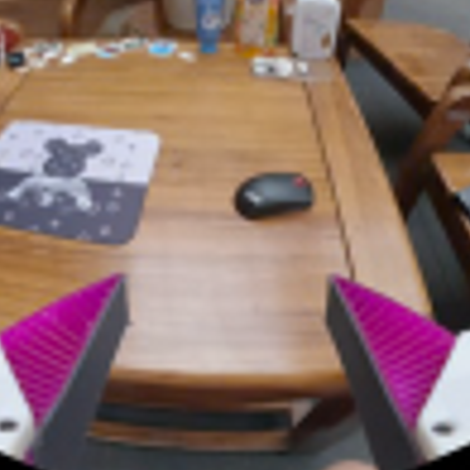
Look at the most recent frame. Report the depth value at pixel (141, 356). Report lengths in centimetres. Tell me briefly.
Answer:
Measured from the camera, pixel (141, 356) is 38 centimeters away.
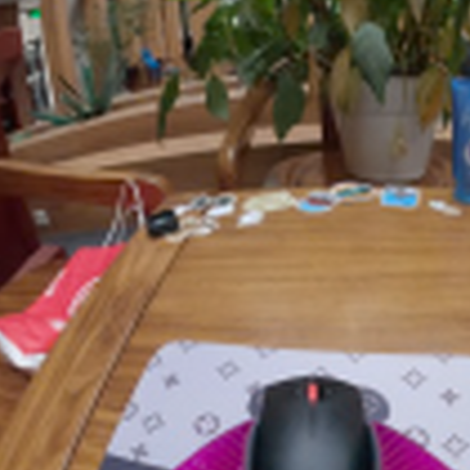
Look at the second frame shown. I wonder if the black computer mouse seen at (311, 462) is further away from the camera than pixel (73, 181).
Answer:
no
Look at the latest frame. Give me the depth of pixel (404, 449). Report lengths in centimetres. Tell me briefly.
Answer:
Measured from the camera, pixel (404, 449) is 11 centimeters away.
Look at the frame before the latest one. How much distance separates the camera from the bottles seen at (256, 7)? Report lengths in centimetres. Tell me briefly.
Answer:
The camera is separated from the bottles seen at (256, 7) by 68 centimeters.
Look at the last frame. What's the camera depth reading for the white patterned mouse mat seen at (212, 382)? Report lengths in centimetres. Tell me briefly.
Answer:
The depth of the white patterned mouse mat seen at (212, 382) is 26 centimeters.
